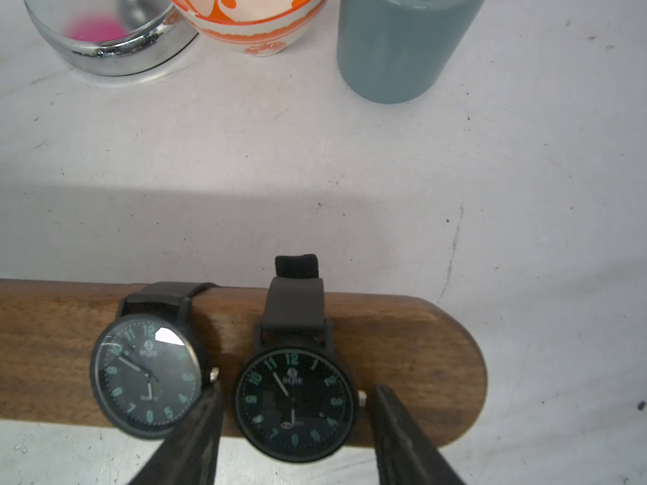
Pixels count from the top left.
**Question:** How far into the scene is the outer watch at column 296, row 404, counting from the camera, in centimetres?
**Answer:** 8.9 centimetres

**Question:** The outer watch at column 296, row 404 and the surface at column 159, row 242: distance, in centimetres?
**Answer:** 15.1 centimetres

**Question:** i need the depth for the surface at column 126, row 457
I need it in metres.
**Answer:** 0.163 metres

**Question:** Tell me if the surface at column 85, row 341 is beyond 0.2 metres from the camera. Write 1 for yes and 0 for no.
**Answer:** 0

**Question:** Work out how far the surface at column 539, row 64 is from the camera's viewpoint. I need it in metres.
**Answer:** 0.220 metres

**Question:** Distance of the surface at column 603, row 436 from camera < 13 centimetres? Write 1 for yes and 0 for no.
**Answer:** 0

